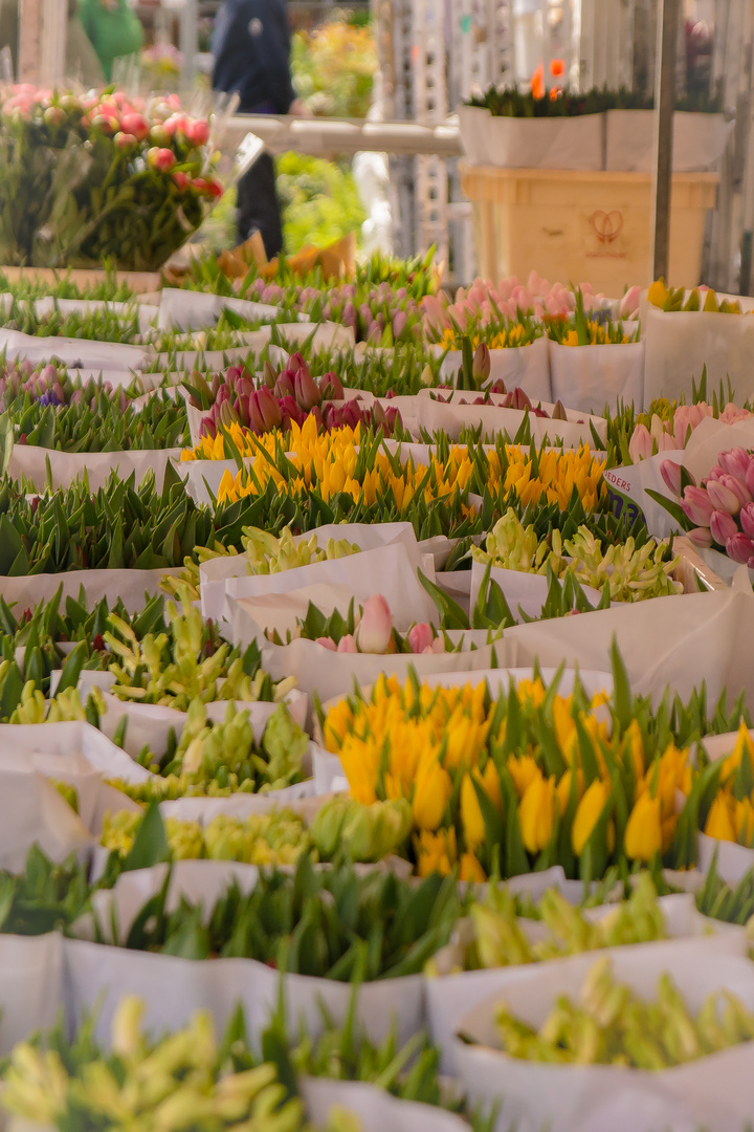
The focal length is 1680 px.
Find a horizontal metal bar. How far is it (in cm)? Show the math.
Pixel: (342, 135)
Edges: (225, 128), (460, 142)
Size in pixels = sqrt((460 - 225)^2 + (142 - 128)^2) = 235 px
Physical size ≈ 57.5 cm
Distance from the camera = focal length * physical size / size in pixels = 1680 * 57.5 / 235 = 411.1 cm
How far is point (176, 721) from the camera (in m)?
1.470
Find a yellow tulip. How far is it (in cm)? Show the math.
Pixel: (430, 791)
Edges: (428, 829), (431, 752)
Size in pixels = sqrt((431 - 428)^2 + (829 - 752)^2) = 77 px
Physical size ≈ 6.3 cm
Distance from the camera = focal length * physical size / size in pixels = 1680 * 6.3 / 77 = 137.5 cm
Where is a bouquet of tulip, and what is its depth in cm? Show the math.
Pixel: (279, 400)
Edges: (193, 396), (396, 410)
Size in pixels = sqrt((396 - 193)^2 + (410 - 396)^2) = 203 px
Physical size ≈ 24.2 cm
Distance from the camera = focal length * physical size / size in pixels = 1680 * 24.2 / 203 = 200.3 cm
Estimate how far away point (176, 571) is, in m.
1.686
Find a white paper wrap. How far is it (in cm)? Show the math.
Pixel: (217, 974)
Edges: (65, 943), (421, 1018)
Size in pixels = sqrt((421 - 65)^2 + (1018 - 943)^2) = 364 px
Physical size ≈ 27.7 cm
Distance from the camera = focal length * physical size / size in pixels = 1680 * 27.7 / 364 = 127.8 cm
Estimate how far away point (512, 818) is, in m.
1.352
